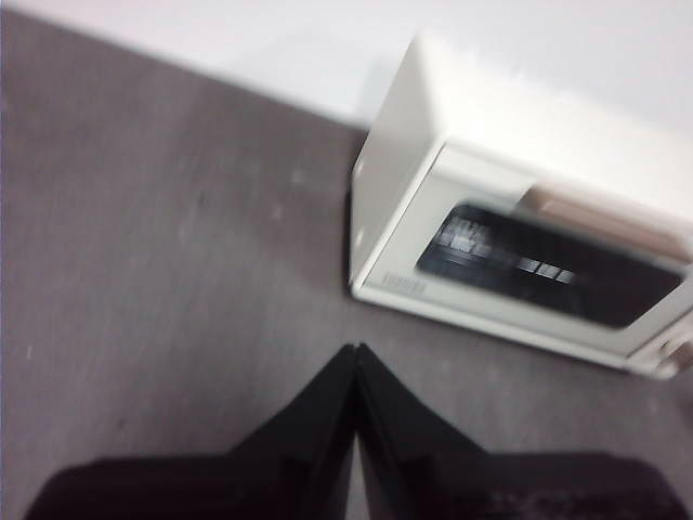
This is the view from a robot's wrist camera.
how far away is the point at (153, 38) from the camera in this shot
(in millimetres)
619 mm
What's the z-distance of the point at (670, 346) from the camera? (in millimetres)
468 mm
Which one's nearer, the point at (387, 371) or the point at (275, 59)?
The point at (387, 371)
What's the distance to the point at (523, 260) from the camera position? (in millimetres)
403 mm
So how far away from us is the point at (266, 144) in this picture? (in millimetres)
591 mm
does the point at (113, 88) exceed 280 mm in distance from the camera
Yes
